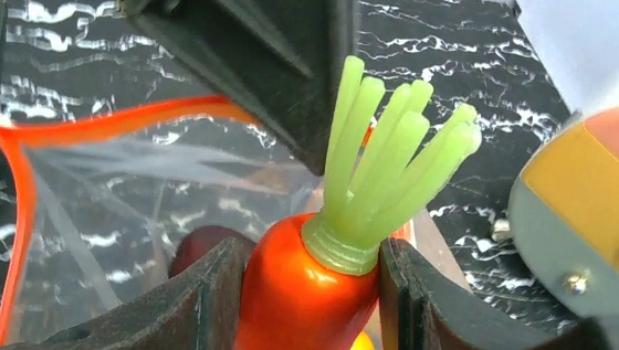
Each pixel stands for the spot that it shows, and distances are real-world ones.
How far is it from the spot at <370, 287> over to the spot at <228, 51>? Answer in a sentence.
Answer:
Measured point to point, the spot at <370, 287> and the spot at <228, 51> are 0.084 m apart.
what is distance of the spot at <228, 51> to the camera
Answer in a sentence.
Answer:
In this image, the depth of the spot at <228, 51> is roughly 0.152 m.
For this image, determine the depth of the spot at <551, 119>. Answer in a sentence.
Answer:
Measured from the camera, the spot at <551, 119> is 0.652 m away.
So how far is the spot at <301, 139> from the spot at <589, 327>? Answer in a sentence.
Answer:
distance from the spot at <301, 139> to the spot at <589, 327> is roughly 0.131 m
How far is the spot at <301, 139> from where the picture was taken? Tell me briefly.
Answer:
The spot at <301, 139> is at a depth of 0.162 m.
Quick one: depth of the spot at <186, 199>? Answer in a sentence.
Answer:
The spot at <186, 199> appears at a camera distance of 0.430 m.
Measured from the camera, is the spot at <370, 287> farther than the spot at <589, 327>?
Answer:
Yes.
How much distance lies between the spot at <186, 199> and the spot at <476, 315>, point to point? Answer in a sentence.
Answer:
The straight-line distance between the spot at <186, 199> and the spot at <476, 315> is 0.374 m.
